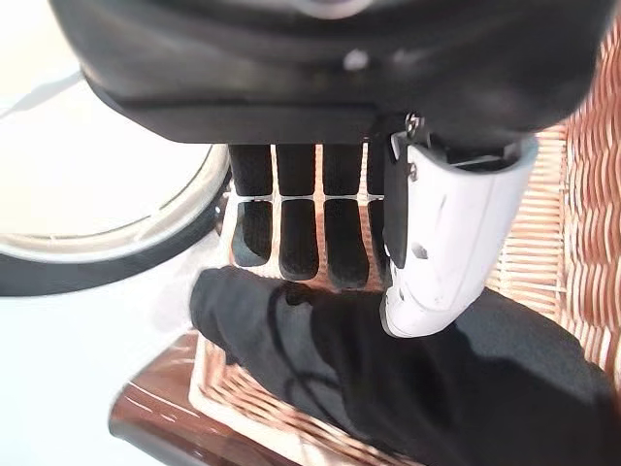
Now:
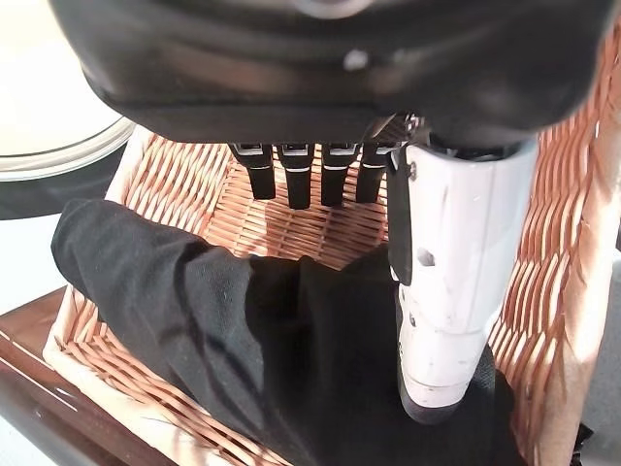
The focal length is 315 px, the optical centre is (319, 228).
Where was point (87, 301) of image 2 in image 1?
[216, 348]
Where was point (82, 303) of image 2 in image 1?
[212, 351]
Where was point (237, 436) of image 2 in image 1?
[373, 449]
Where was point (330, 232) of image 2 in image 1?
hidden
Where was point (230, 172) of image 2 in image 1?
hidden
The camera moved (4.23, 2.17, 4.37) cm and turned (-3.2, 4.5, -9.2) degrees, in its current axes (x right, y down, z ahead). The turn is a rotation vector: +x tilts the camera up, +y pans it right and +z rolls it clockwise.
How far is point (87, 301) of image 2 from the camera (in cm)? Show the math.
In image 1: (216, 348)
Lens distortion: small
Corrected for the turn = (216, 348) rotated by (3.2, -4.5, 9.2) degrees = (173, 312)
Parallax in x = 173 − 87 = 86 px
Pixels from centre = 173 − 319 = -146 px
Depth = (focal length × move right − pixels from centre × move ahead) ÷ parallax = (315 × 4.23 − (-146) × 4.37) ÷ 86 = (1332.45 − (-638.02)) ÷ 86 = 1970.47 ÷ 86 = 22.9 cm
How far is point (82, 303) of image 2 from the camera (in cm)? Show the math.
In image 1: (212, 351)
Lens distortion: small
Corrected for the turn = (212, 351) rotated by (3.2, -4.5, 9.2) degrees = (169, 314)
Parallax in x = 169 − 82 = 87 px
Pixels from centre = 169 − 319 = -150 px
Depth = (focal length × move right − pixels from centre × move ahead) ÷ parallax = (315 × 4.23 − (-150) × 4.37) ÷ 87 = (1332.45 − (-655.5)) ÷ 87 = 1987.95 ÷ 87 = 22.9 cm
